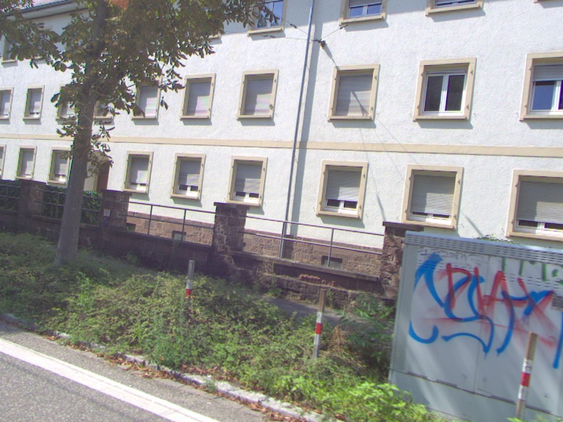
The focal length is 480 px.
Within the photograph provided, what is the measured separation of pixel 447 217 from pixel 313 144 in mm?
4732

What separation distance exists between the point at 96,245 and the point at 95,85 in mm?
6196

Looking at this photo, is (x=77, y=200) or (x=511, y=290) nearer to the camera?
(x=511, y=290)

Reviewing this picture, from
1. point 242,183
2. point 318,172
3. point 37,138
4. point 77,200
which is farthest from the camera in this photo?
point 37,138

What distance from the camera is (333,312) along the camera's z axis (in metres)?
8.48

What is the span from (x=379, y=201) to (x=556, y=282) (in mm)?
10861

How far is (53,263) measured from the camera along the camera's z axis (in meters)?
7.32

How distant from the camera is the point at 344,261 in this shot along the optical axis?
14972 mm

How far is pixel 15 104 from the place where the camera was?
2423 cm

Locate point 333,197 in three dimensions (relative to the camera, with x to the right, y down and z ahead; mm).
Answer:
(1653, -404, 15551)

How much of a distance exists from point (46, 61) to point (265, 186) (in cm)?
1043

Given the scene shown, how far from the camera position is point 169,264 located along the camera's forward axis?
10.4 meters

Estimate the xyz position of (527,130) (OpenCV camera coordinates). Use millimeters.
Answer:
(6397, -2030, 12990)

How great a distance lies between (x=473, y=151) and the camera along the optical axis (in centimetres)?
1355

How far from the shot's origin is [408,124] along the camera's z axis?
14.4 metres

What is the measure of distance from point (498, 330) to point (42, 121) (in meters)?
24.0

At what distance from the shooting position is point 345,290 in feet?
28.2

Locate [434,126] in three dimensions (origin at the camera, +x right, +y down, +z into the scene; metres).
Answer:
(4.37, -2.34, 14.11)

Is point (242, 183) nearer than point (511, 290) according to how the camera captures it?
No

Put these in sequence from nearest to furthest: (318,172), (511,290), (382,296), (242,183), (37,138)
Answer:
(511,290)
(382,296)
(318,172)
(242,183)
(37,138)

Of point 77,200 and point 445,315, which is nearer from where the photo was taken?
point 445,315

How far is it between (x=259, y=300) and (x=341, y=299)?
57.2 inches

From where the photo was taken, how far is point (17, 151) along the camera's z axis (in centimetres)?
2386
